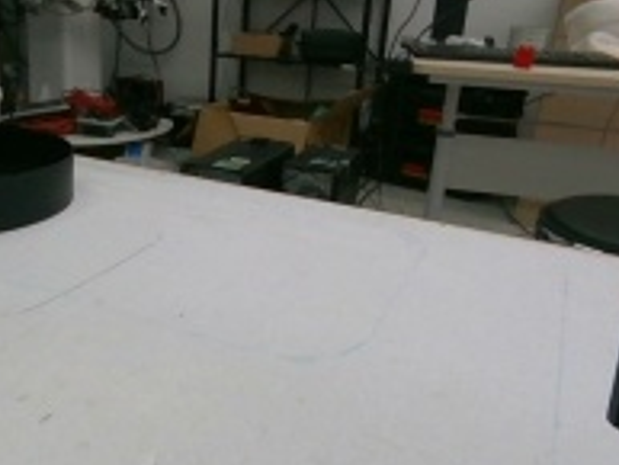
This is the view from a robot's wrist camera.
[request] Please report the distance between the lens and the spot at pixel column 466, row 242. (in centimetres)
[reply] Around 41 cm.
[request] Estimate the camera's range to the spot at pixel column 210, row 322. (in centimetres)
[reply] Around 29 cm.
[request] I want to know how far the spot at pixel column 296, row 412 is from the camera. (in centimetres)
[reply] Around 23 cm.
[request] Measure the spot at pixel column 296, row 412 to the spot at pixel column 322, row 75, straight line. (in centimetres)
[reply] Around 311 cm.
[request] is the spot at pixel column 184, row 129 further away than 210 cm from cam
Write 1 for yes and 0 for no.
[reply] 1
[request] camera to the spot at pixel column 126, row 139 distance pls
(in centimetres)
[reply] Around 287 cm.
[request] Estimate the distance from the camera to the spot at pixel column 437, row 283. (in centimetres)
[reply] Around 35 cm.
